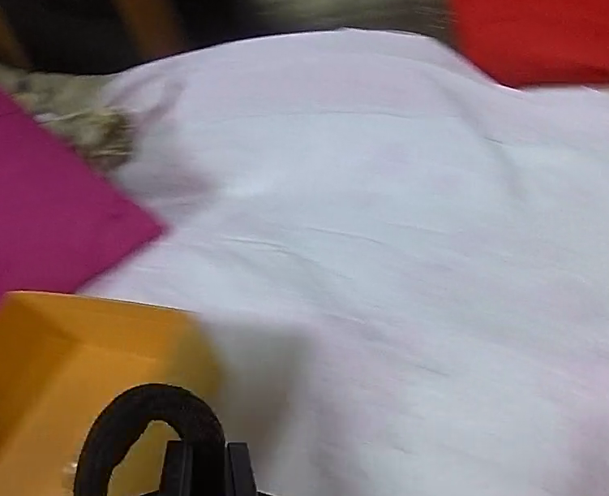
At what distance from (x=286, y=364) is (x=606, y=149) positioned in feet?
1.240

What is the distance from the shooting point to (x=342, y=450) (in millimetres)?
262

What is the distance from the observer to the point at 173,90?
589mm

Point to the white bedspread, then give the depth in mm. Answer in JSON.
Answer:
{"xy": [435, 281], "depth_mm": 347}

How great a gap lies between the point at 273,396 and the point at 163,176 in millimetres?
359

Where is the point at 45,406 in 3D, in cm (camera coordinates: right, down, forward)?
(-19.8, 12.0, 33.3)

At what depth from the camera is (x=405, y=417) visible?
27.0 centimetres

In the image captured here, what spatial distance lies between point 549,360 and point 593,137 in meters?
0.292

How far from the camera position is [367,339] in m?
0.315

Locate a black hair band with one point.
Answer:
[147,441]

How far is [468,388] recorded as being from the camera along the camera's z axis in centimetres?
27.4

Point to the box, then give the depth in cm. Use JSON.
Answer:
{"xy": [30, 403], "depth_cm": 34.0}

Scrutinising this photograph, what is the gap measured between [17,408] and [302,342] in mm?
238

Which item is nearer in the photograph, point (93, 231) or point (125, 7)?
point (93, 231)

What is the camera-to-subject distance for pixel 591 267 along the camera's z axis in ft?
1.045

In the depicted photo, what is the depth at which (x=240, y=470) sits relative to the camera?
0.359 feet

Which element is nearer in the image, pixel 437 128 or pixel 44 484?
pixel 44 484

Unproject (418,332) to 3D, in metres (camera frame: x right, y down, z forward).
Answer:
(0.075, 0.052, 0.314)

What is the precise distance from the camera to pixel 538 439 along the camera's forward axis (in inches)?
9.39

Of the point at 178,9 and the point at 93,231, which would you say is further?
the point at 178,9
